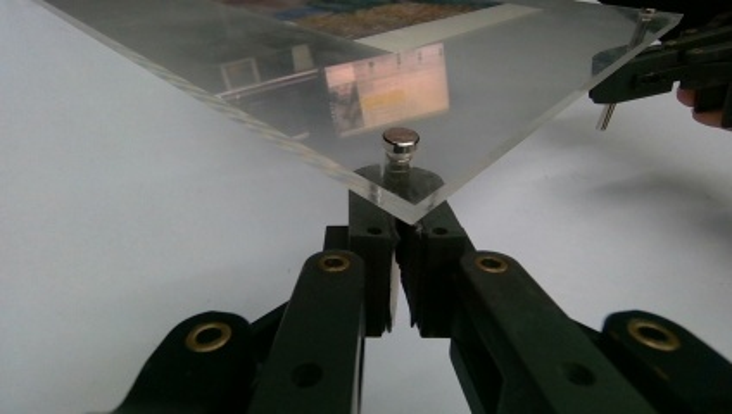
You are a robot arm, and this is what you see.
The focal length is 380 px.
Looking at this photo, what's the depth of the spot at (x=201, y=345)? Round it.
6 cm
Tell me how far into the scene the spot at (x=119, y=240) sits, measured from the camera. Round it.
16 cm
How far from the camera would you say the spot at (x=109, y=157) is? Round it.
18 cm
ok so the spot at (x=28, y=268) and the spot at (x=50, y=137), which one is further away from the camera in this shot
The spot at (x=50, y=137)
